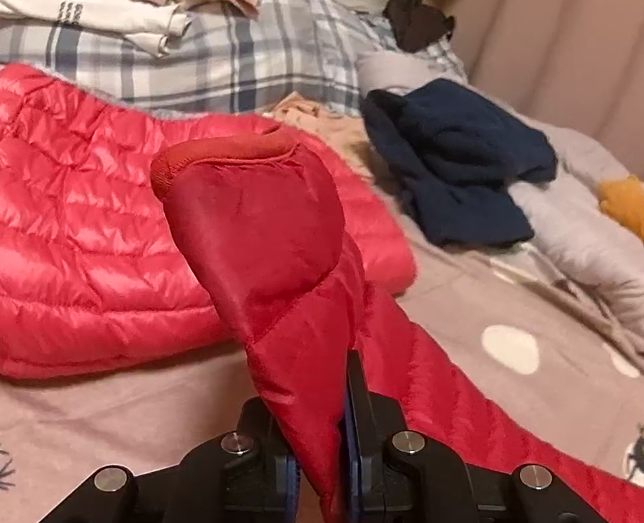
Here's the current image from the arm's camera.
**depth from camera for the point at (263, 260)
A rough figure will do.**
4 inches

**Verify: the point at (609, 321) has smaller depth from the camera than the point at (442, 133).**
Yes

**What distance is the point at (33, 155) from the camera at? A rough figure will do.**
8 inches

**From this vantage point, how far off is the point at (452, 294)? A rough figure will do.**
16 inches

